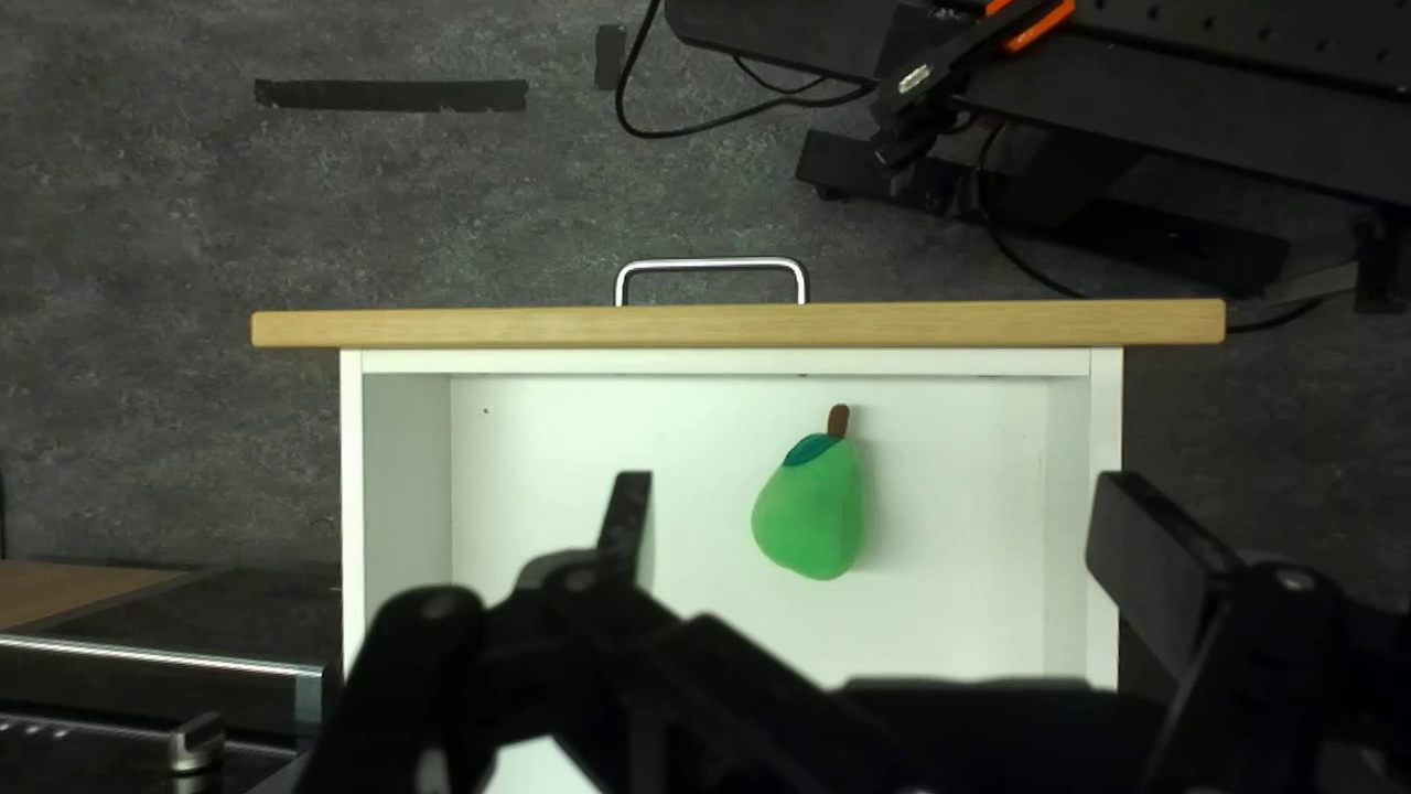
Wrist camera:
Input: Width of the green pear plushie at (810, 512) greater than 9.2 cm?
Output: no
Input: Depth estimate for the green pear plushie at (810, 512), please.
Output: 39.6 cm
